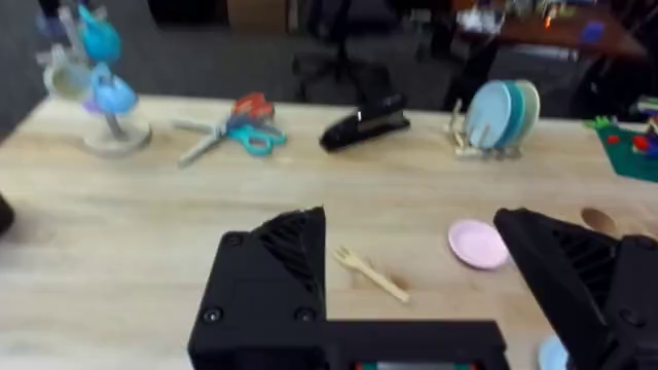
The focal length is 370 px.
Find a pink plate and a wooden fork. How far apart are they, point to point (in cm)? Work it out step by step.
Pink plate: at (478, 245), depth ≈ 51.7 cm
Wooden fork: at (371, 272), depth ≈ 47.4 cm
Difference in the image plane ≈ 15.5 cm
Depth difference = 51.7 − 47.4 = 4.3 cm
Total distance = √(difference in the image plane² + depth difference²) = √(15.5² + 4.3²) = 16.1 cm
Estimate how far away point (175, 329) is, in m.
0.41
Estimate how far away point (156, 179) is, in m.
0.57
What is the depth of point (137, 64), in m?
2.51
